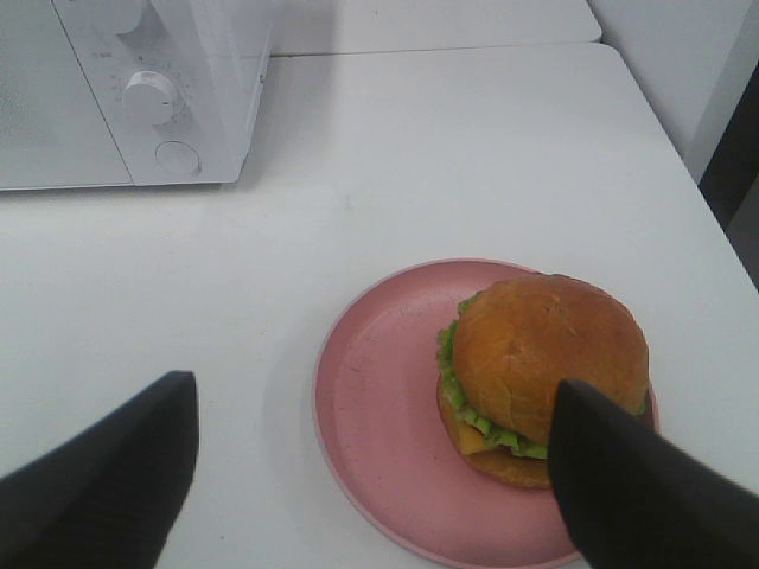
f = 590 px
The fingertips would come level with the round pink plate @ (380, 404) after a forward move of twenty-two centimetres.
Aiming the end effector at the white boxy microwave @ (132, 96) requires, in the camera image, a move up.
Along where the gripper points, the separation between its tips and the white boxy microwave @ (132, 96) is thirty-six centimetres.
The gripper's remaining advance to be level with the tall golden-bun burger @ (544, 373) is fifteen centimetres.
